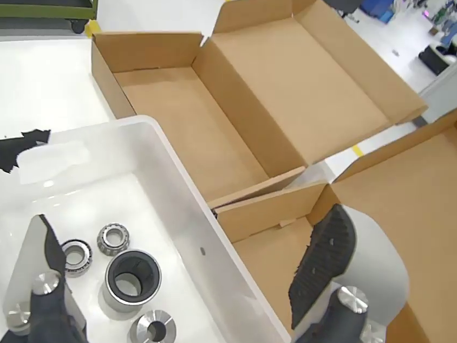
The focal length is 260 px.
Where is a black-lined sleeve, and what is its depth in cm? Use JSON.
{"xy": [133, 278], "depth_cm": 29.6}
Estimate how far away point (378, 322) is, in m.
0.080
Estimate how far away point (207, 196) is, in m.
0.378
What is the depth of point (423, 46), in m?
3.521
